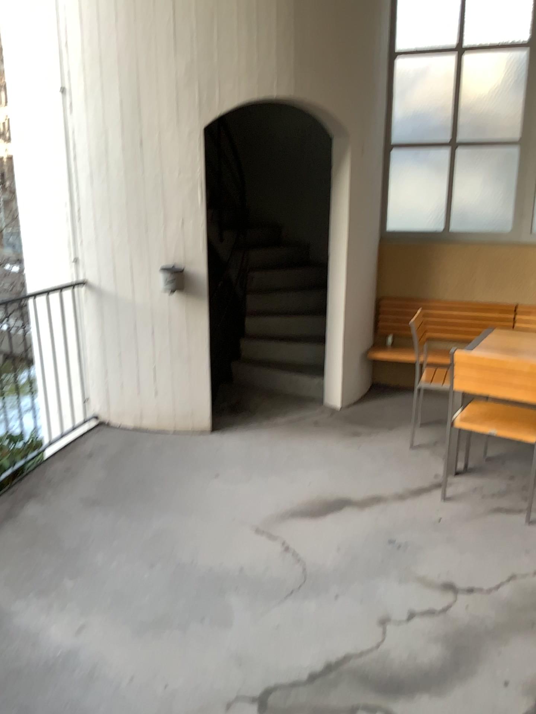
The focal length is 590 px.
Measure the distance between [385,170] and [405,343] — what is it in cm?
142

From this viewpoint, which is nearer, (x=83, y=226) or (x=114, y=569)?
(x=114, y=569)

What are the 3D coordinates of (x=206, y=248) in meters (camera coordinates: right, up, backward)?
(-0.39, 0.65, -3.83)

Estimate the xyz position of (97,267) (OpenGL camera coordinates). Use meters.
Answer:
(-1.13, 0.54, -3.94)

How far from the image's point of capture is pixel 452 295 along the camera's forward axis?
4844 mm

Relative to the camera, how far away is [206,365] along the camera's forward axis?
13.1ft

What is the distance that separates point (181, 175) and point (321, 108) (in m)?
1.03

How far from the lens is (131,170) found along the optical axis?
146 inches

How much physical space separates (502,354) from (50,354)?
303 centimetres

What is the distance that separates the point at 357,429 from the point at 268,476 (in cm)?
98

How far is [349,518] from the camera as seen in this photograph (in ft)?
9.96

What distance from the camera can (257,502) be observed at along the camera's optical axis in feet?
10.5

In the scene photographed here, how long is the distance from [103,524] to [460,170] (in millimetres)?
3796

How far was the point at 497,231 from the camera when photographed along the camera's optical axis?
4.78m

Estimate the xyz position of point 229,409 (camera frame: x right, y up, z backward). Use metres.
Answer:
(-0.29, -0.47, -4.53)

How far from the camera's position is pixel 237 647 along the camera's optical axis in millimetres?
2146

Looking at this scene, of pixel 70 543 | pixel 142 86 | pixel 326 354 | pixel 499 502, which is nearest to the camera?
pixel 70 543

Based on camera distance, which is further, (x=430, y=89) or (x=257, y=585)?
(x=430, y=89)

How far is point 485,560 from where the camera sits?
2658 mm

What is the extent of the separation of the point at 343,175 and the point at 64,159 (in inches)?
75.2

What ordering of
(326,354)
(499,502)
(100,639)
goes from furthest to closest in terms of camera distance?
(326,354)
(499,502)
(100,639)

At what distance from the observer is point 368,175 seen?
443 cm

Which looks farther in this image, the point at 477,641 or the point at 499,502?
the point at 499,502
